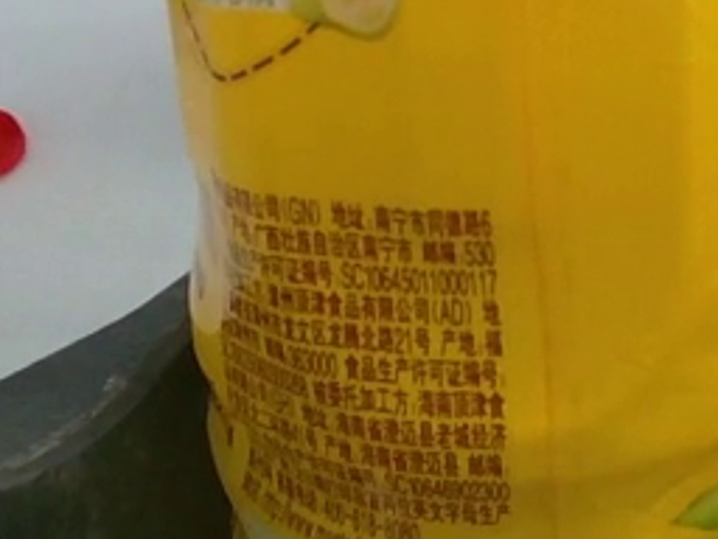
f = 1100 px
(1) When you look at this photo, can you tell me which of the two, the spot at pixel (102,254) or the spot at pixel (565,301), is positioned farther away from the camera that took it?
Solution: the spot at pixel (102,254)
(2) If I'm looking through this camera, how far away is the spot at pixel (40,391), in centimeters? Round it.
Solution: 10 centimeters
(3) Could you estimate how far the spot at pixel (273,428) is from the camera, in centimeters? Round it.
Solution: 9 centimeters
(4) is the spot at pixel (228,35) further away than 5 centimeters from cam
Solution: yes
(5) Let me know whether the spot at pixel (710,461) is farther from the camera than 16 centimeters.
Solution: no
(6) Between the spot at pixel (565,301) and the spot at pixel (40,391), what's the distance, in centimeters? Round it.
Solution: 4 centimeters
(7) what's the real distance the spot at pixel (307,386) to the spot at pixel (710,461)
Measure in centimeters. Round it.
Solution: 3 centimeters
